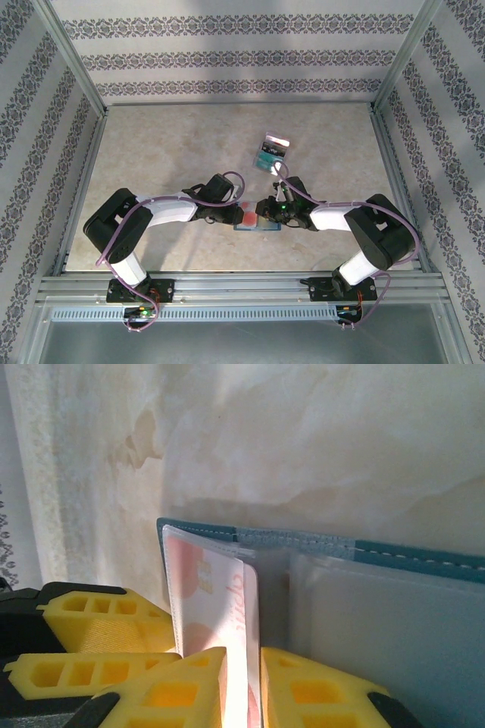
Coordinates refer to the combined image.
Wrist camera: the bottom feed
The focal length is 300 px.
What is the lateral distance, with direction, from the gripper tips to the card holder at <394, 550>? 3.5 centimetres right, more or less.
